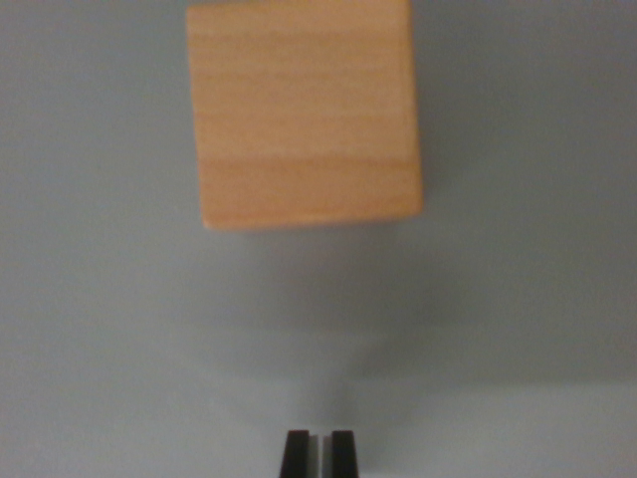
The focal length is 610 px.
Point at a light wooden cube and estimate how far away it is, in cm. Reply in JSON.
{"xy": [304, 115], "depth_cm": 11.9}
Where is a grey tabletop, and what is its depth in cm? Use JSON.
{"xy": [528, 329], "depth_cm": 16.3}
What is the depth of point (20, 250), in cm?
16.4
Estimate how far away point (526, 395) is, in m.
0.163
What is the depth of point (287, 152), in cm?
11.9
